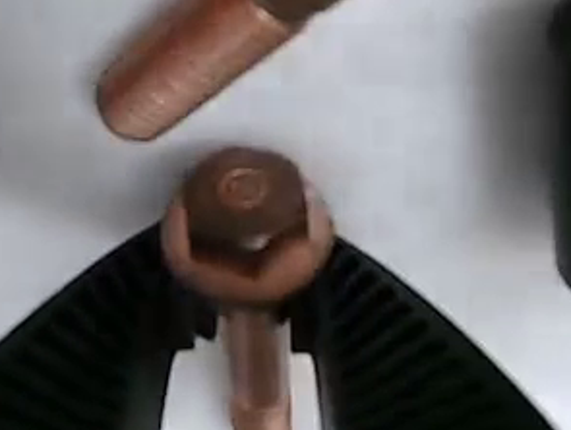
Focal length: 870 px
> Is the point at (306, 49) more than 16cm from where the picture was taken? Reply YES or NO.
NO.
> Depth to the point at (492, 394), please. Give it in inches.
Approx. 3.9in.
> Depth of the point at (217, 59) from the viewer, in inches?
Approx. 4.3in.
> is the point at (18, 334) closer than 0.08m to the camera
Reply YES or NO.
NO.
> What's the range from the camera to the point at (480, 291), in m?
Approx. 0.145m.
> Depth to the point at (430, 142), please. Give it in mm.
Approx. 123mm.
